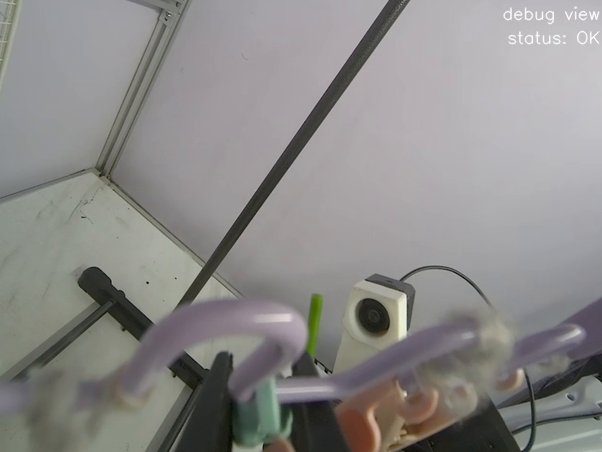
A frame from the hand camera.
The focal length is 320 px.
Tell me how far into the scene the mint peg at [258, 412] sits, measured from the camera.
7.6 cm

